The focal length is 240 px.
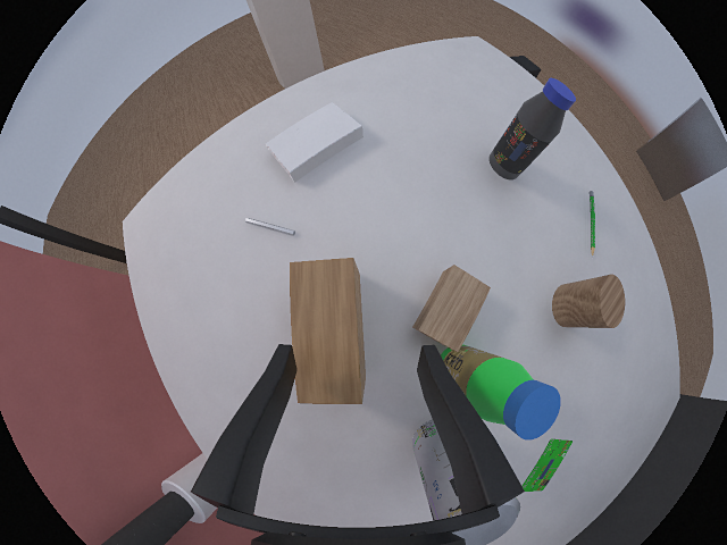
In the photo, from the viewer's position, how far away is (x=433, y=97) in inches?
10.58

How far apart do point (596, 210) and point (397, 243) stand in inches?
12.65

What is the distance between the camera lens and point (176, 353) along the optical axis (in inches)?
8.91

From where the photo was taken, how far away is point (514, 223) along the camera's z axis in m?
0.234

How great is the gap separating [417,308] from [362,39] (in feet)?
7.880

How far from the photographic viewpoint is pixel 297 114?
272 mm

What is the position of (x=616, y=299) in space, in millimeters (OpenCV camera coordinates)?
(244, 26, 140)

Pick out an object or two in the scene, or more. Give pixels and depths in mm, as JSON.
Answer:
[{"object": "can", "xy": [445, 489], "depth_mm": 101}, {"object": "block", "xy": [327, 332], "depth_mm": 155}, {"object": "box", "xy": [314, 140], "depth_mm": 237}, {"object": "cylinder", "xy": [590, 303], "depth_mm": 155}, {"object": "bottle", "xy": [503, 391], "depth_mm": 104}]

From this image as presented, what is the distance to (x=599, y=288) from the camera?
0.479ft

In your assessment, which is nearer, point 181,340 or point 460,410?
point 460,410

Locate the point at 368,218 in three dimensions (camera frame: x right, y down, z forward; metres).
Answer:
(0.005, -0.055, 0.241)

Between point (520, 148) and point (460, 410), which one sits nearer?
point (460, 410)

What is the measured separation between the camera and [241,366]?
22.2cm

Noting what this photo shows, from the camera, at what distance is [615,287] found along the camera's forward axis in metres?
0.142

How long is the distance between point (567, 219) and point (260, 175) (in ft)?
1.292

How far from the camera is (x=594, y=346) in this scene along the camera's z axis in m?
0.203

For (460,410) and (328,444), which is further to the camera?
(328,444)

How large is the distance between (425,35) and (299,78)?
52.08 inches
